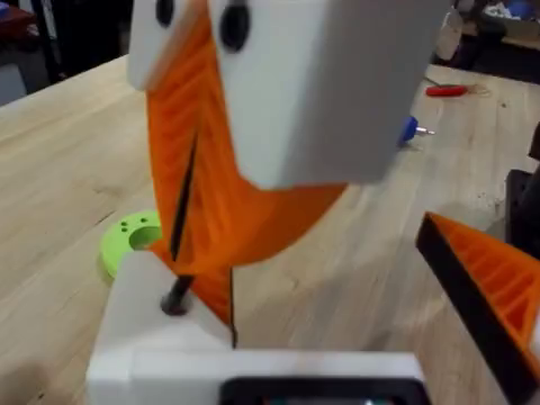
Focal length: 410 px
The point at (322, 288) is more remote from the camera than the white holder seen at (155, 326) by 260 millimetres.
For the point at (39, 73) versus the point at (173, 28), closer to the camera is the point at (173, 28).
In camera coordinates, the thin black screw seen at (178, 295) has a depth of 114 millimetres.
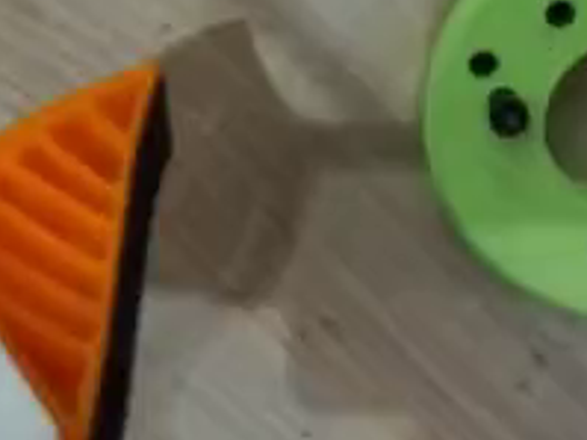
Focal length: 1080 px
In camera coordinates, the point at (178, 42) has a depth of 249 millimetres.
